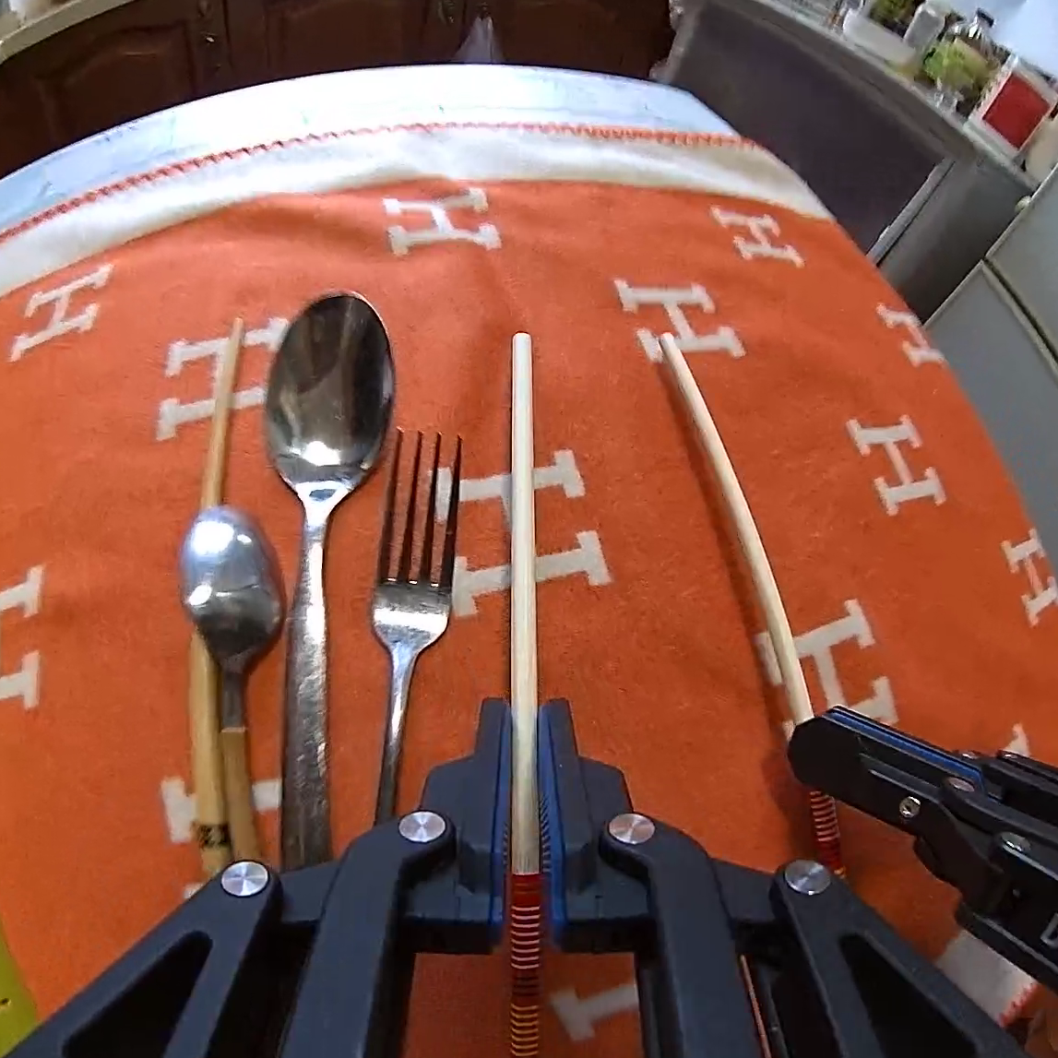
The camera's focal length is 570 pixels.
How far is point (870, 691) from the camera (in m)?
0.16
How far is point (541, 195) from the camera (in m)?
0.23
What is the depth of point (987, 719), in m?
0.16
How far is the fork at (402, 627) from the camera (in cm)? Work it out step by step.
Physical span ≈ 1.9 cm
Edges: (372, 624), (444, 632)
Span in pixels = √((444 − 372)² + (632 − 624)²) = 72 px
Depth = focal length × physical span ÷ span in pixels = 570 × 1.9 ÷ 72 = 15.0 cm
